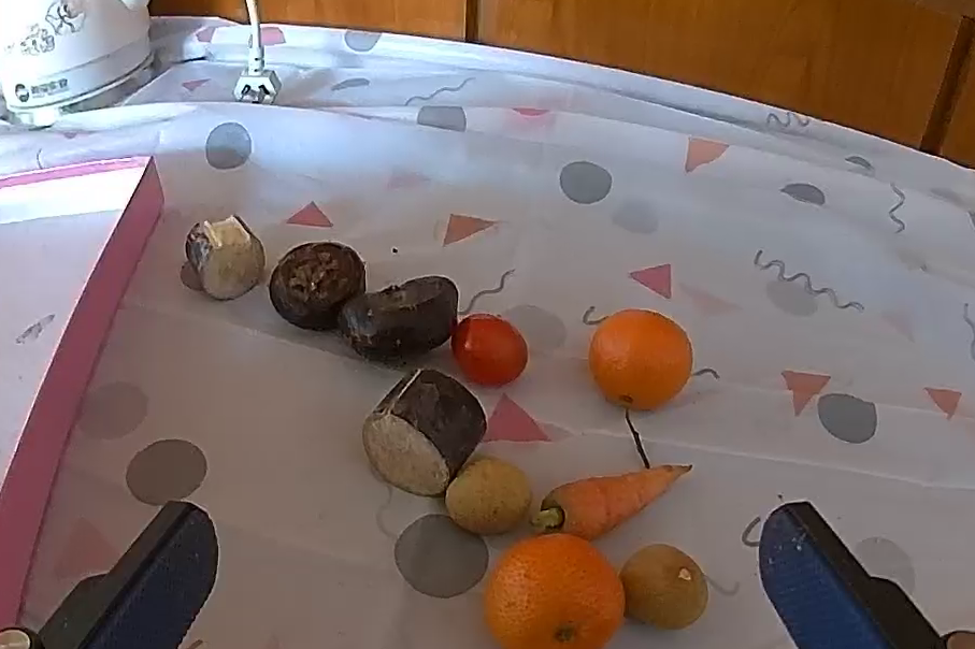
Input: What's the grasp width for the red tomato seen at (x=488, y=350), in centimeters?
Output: Looks like 3 centimeters.
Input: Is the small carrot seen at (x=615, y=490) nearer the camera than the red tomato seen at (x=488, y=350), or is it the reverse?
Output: The small carrot, by the look of it.
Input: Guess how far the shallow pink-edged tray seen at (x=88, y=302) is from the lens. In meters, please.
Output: 0.24 meters, roughly.
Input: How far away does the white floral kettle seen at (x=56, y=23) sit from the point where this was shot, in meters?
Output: I'd say 0.41 meters.
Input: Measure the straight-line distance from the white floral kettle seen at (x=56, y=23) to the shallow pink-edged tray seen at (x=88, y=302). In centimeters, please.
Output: Close to 33 centimeters.
